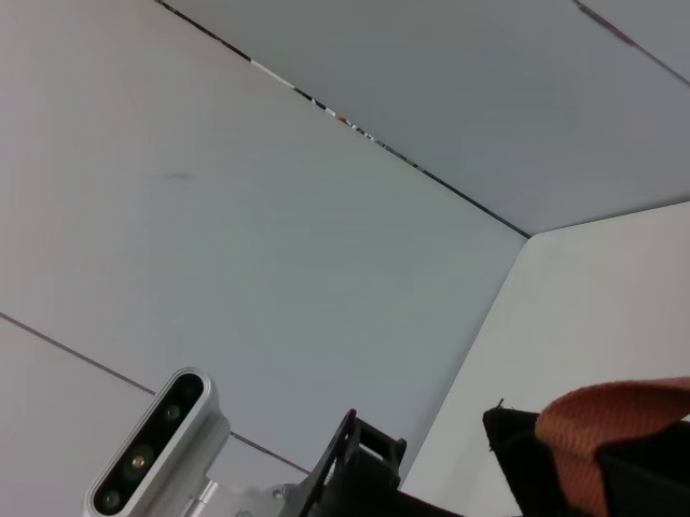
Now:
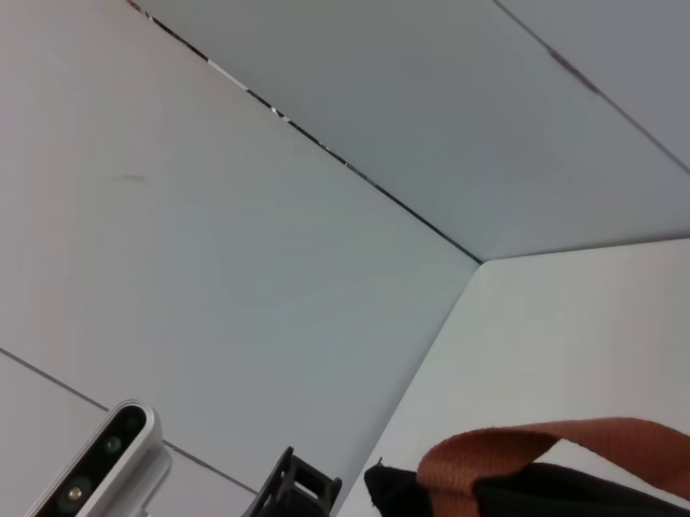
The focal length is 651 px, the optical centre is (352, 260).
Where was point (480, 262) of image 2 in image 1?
[528, 236]
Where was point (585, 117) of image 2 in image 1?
[623, 73]
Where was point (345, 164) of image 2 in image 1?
[385, 147]
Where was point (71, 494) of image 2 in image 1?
[135, 463]
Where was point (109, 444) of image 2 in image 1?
[168, 412]
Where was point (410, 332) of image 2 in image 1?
[460, 311]
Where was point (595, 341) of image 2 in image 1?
[649, 303]
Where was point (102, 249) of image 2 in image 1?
[155, 246]
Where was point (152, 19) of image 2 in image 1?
[184, 18]
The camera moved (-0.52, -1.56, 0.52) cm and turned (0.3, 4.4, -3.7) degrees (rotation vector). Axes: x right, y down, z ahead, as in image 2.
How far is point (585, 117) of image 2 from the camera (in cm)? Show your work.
Match in image 1: (623, 73)
Lens distortion: small
Without the rotation = (623, 73) rotated by (-0.3, -4.4, 3.7) degrees = (577, 98)
Disparity in y = 98 - 117 = -19 px
Pixels from centre = 98 - 260 = -162 px
Depth = (focal length × move down - pixels from centre × move ahead) / disparity = (651 × (-1.56) - (-162) × 0.52) / (-19) = (-1015.56 - (-84.24)) / (-19) = -931.32 / (-19) = 49.0 cm
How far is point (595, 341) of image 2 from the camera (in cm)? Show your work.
Match in image 1: (649, 303)
Lens distortion: small
Without the rotation = (649, 303) rotated by (-0.3, -4.4, 3.7) degrees = (587, 322)
Disparity in y = 322 - 341 = -19 px
Pixels from centre = 322 - 260 = 62 px
Depth = (focal length × move down - pixels from centre × move ahead) / disparity = (651 × (-1.56) - 62 × 0.52) / (-19) = (-1015.56 - 32.24) / (-19) = -1047.8 / (-19) = 55.1 cm
